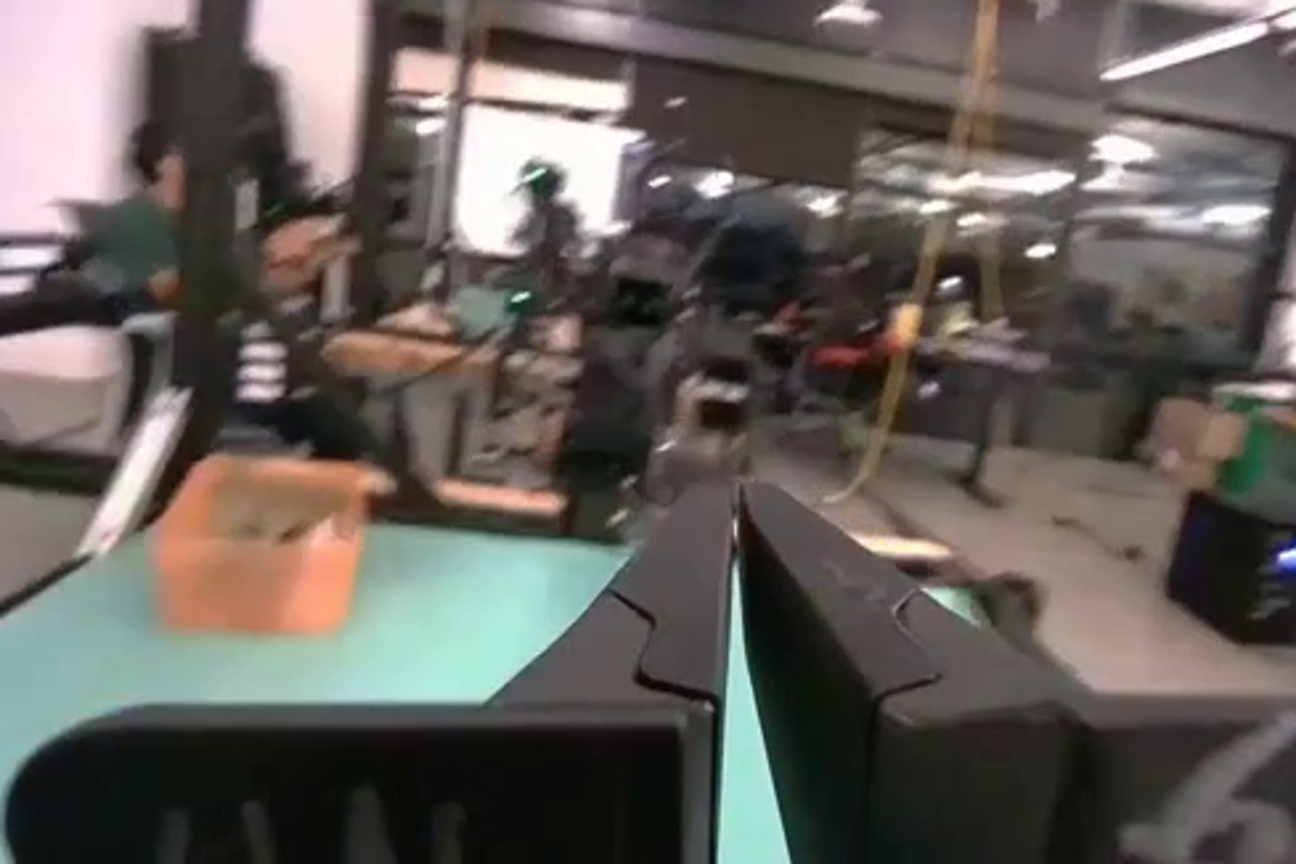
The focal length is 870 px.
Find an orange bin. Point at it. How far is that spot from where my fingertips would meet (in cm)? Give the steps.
Where the fingertips would meet: at (750, 526), depth ≈ 10.9 cm
Orange bin: at (223, 594), depth ≈ 55.8 cm
Ahead = object depth - fingertip depth = 55.8 - 10.9 = 44.9 cm
Right of the fingertips ≈ -29.9 cm
Down from the fingertips ≈ 12.2 cm
Total distance = √(ahead² + right² + down²) = √(44.9² + (-29.9)² + 12.2²) = 55.3 cm
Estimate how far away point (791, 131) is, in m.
4.42
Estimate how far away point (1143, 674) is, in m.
2.55
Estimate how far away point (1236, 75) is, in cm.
465.1
